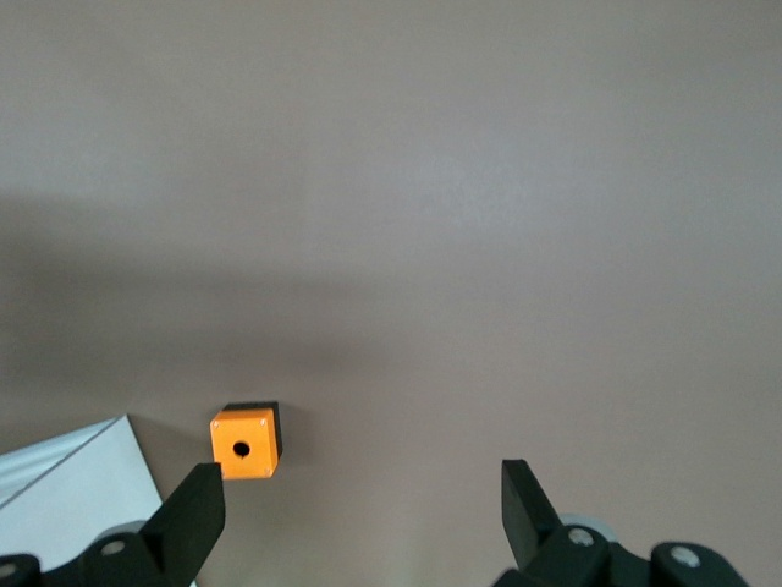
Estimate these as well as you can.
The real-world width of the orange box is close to 8.7 centimeters.
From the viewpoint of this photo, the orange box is 59.3 centimeters away.
